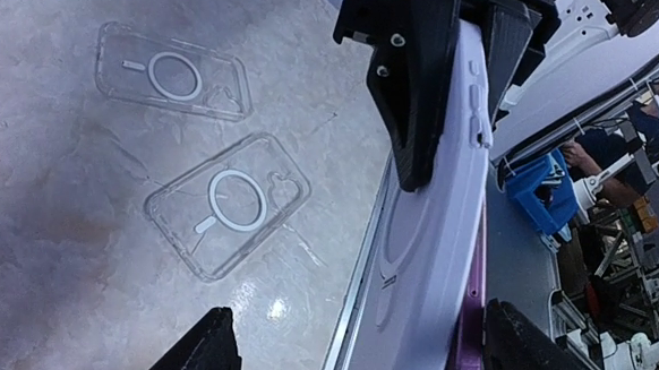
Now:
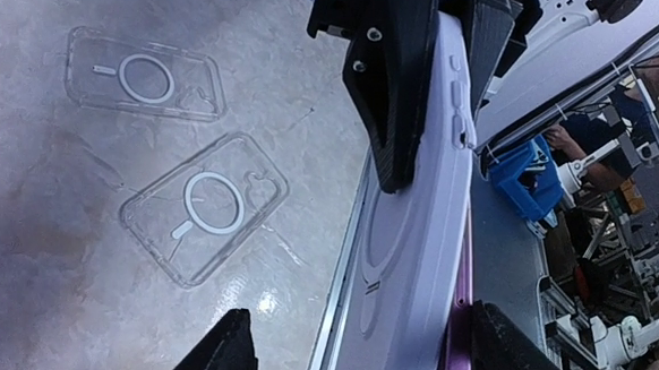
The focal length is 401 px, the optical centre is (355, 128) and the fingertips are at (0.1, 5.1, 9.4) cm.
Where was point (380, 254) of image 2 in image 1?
[397, 250]
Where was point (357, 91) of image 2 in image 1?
[380, 94]
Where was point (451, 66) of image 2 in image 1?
[470, 70]
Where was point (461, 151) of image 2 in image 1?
[477, 150]
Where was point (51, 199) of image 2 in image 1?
[77, 188]
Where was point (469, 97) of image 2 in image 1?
[487, 101]
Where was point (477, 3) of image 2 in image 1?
[496, 12]
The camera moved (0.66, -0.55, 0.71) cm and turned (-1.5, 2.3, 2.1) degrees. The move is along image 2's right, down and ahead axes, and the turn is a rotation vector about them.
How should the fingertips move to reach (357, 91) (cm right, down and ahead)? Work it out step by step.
Same point in image 1: (380, 94)
Lens distortion: small
Corrected for the turn = (380, 94) rotated by (1.5, -2.3, -2.1) degrees = (362, 83)
Parallax in y = 83 - 91 = -8 px, too small to triangulate
Depth by eye ~ 17.6 cm
Right of the camera = (x - centre x) * depth / focal length = (357 - 355) * 17.6 / 401 = 0.1 cm
Down from the camera = (y - centre y) * depth / focal length = (91 - 128) * 17.6 / 401 = -1.6 cm
From the fingertips = (right, down, depth) - fingertips = (0.1, -1.6, 17.6) - (0.1, 5.1, 9.4) = (0.0, -6.7, 8.2) cm
Between the fingers? no
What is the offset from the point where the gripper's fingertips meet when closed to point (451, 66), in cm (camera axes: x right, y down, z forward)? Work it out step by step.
Same point in image 1: (470, 70)
Lens distortion: too large to triangulate
Depth by eye ~ 13.0 cm
Right of the camera = (x - centre x) * depth / focal length = (451 - 355) * 13.0 / 401 = 3.1 cm
Down from the camera = (y - centre y) * depth / focal length = (66 - 128) * 13.0 / 401 = -2.0 cm
From the fingertips = (right, down, depth) - fingertips = (3.1, -2.0, 13.0) - (0.1, 5.1, 9.4) = (3.0, -7.1, 3.6) cm
Between the fingers? no
